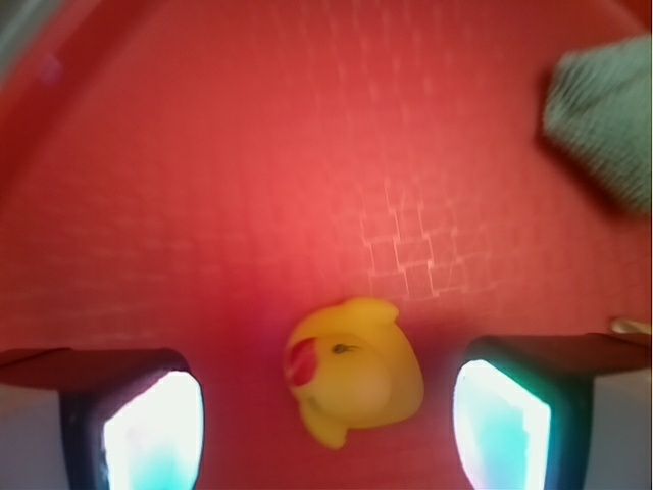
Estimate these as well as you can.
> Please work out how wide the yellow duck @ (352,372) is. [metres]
The yellow duck @ (352,372): about 0.032 m.
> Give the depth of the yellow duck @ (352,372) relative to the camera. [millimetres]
The depth is 79 mm.
